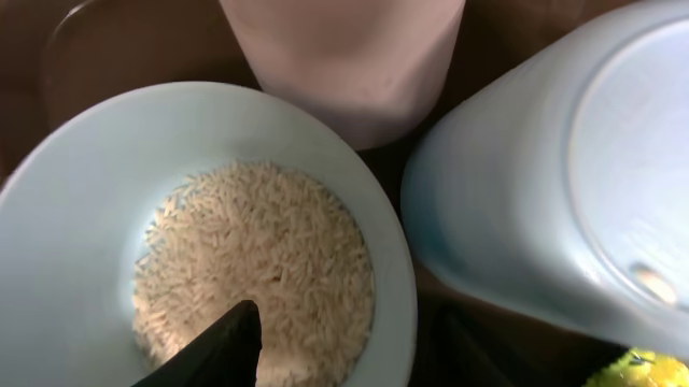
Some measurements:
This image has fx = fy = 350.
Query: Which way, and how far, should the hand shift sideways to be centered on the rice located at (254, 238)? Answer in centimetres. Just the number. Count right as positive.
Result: -3.1
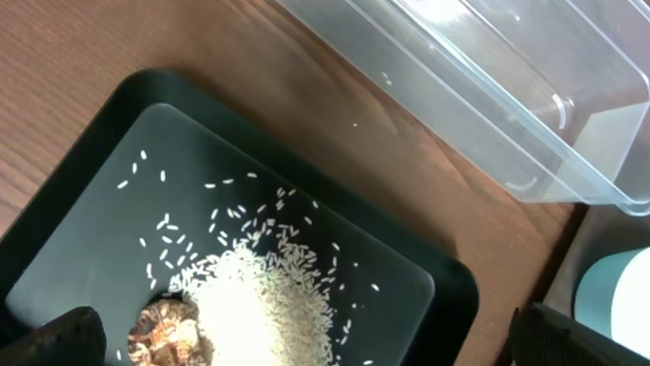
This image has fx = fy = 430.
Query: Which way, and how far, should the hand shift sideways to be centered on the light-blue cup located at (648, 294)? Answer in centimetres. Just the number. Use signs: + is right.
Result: 27.6
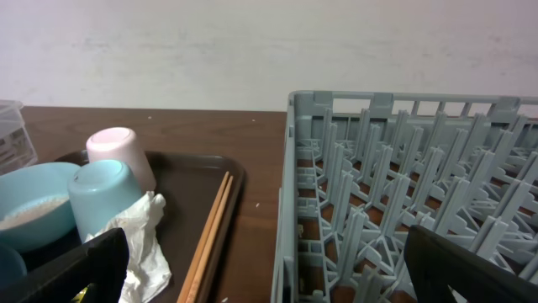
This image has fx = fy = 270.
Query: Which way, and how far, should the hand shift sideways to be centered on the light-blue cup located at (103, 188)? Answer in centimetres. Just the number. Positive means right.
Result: -15.0
